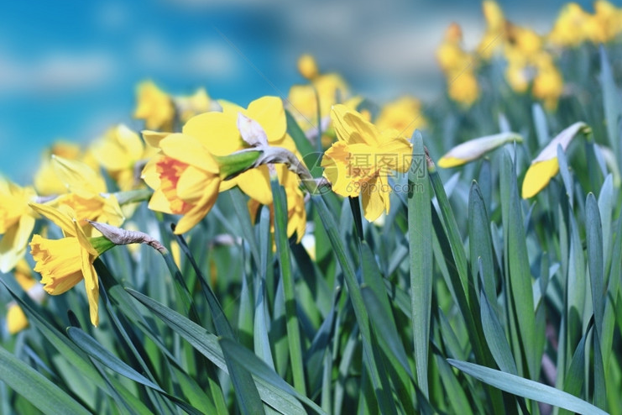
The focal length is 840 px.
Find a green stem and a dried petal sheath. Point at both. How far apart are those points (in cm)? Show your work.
Green stem: at (288, 286), depth ≈ 52.4 cm
Dried petal sheath: at (128, 236), depth ≈ 46.9 cm
Offset across the image ≈ 9.2 cm
Depth offset = 52.4 - 46.9 = 5.5 cm
Distance = √(offset across the image² + depth offset²) = √(9.2² + 5.5²) = 10.7 cm
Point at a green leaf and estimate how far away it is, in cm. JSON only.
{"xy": [420, 260], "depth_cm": 47.2}
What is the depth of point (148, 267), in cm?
65.3
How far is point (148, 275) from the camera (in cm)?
65.1
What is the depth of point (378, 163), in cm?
46.4
